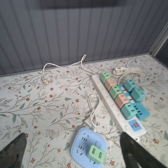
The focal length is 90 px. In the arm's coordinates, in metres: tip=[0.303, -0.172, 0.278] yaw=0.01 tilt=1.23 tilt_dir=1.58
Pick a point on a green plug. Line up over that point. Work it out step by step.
Green plug: pixel (96, 154)
Spot straight below the gripper: (72, 166)
Error right in the image ~ 0.062 m
Error up in the image ~ 0.017 m
Image right, in the arm's axes = (cos(yaw), sin(yaw)) = (cos(0.01), sin(0.01)) = (1.000, 0.010)
Image up, in the arm's axes = (-sin(yaw), cos(yaw)) = (-0.010, 1.000)
Move = error right * image right + error up * image up = 0.062 * (1.000, 0.010) + 0.017 * (-0.010, 1.000) = (0.062, 0.018) m
Goal = tip + move = (0.303, -0.172) + (0.062, 0.018) = (0.365, -0.154) m
Length of the move = sqrt(0.062**2 + 0.018**2) = 0.065 m
Already lined up (within 0.02 m)? 0.065 >= 0.02, so no
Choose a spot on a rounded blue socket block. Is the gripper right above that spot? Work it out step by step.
Rounded blue socket block: pixel (85, 139)
Spot straight below the gripper: (72, 166)
Error right in the image ~ 0.042 m
Error up in the image ~ 0.063 m
Image right, in the arm's axes = (cos(yaw), sin(yaw)) = (cos(0.01), sin(0.01)) = (1.000, 0.010)
Image up, in the arm's axes = (-sin(yaw), cos(yaw)) = (-0.010, 1.000)
Move = error right * image right + error up * image up = 0.042 * (1.000, 0.010) + 0.063 * (-0.010, 1.000) = (0.041, 0.063) m
Goal = tip + move = (0.303, -0.172) + (0.041, 0.063) = (0.344, -0.109) m
Length of the move = sqrt(0.041**2 + 0.063**2) = 0.075 m
Lined up (within 0.02 m)? 0.075 >= 0.02, so no
